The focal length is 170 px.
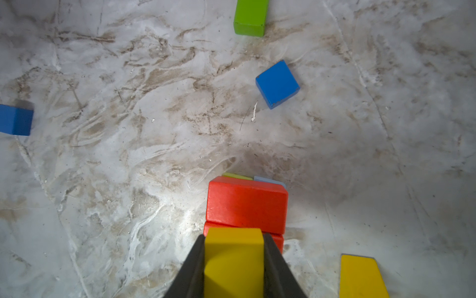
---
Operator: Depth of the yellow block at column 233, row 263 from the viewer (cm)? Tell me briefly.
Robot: Roughly 8.5 cm from the viewpoint.
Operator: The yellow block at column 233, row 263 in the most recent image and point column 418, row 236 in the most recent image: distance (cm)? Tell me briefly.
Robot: Looks like 17.5 cm.
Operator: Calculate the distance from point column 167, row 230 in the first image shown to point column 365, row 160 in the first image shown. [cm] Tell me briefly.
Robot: ~20.8 cm
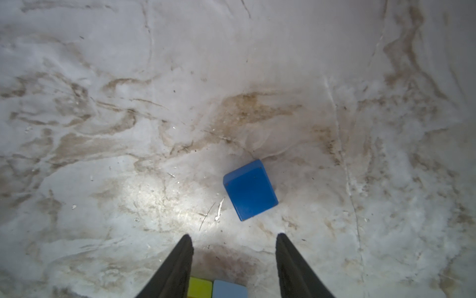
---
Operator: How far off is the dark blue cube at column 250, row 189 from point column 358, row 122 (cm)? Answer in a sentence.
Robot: My estimate is 9.2 cm.
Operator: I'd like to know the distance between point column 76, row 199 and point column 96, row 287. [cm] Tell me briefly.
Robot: Best guess: 7.5 cm.
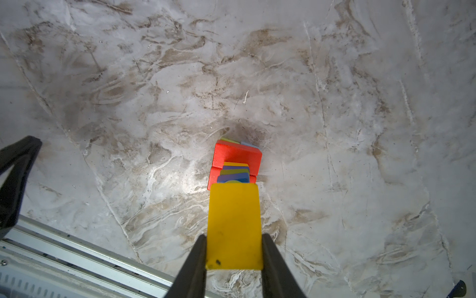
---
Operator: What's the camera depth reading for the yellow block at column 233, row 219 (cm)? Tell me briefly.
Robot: Looks like 9.0 cm.
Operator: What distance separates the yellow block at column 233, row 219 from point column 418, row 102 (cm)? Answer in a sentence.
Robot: I'd say 32.8 cm.
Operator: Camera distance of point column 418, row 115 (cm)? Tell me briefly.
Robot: Around 24.8 cm.
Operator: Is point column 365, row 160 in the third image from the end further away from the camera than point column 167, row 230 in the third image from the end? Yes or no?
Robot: no
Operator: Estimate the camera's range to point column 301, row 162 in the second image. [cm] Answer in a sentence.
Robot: I'd say 12.7 cm.
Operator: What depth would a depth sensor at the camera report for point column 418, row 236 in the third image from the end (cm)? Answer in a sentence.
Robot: Point column 418, row 236 in the third image from the end sits about 14.7 cm away.
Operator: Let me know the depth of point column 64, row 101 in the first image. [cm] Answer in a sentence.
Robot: It's 20.1 cm away.
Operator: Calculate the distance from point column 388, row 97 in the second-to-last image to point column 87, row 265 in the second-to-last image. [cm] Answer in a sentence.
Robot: They're about 26.4 cm apart.
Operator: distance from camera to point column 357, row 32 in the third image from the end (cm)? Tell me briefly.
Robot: Close to 15.7 cm.
